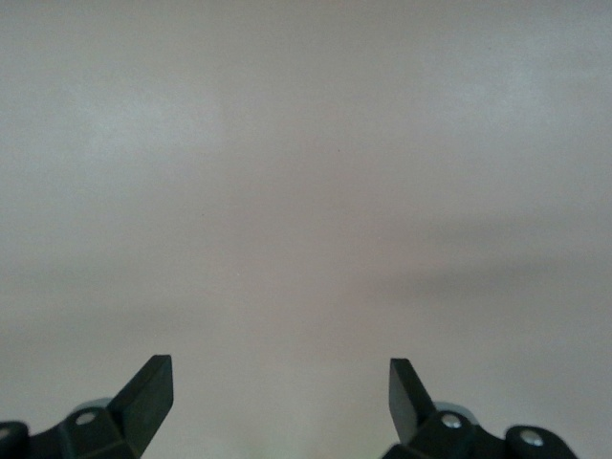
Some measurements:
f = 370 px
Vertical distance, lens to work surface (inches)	21.2
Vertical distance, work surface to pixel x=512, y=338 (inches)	0.0
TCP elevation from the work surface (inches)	15.4
